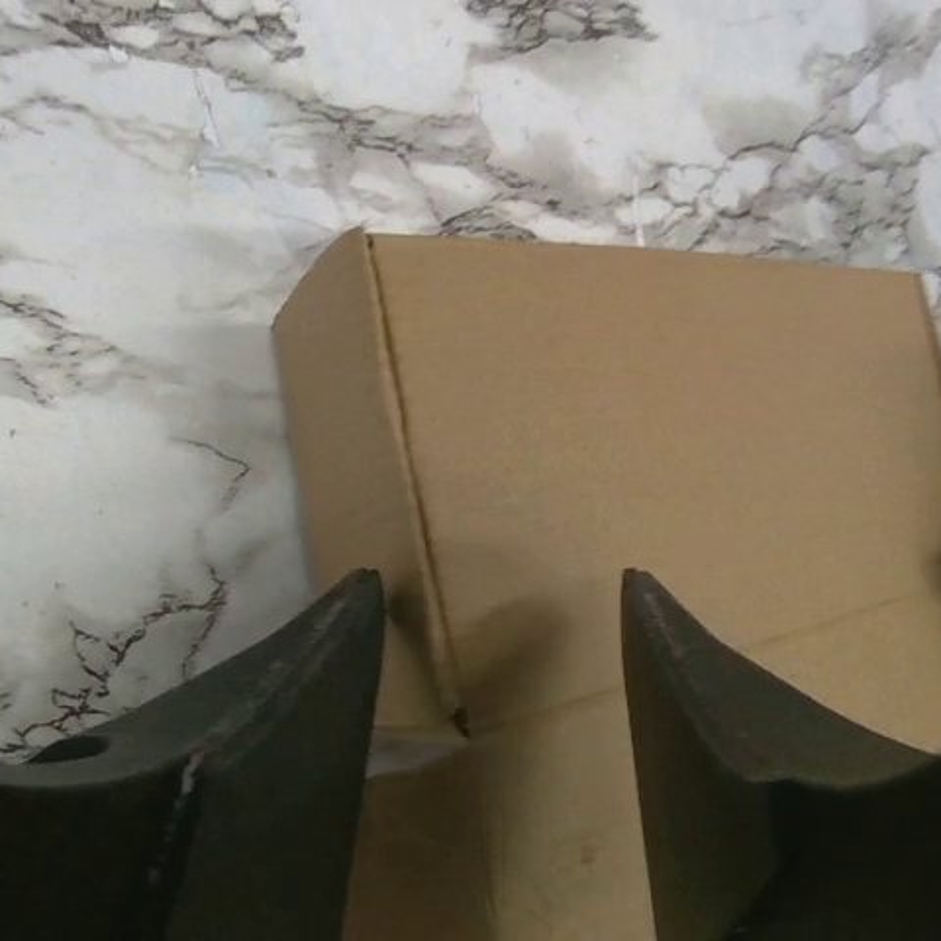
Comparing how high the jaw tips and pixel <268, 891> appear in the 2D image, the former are higher.
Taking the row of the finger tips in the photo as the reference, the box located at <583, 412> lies above it.
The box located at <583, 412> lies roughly 0.044 metres from the fingertips.
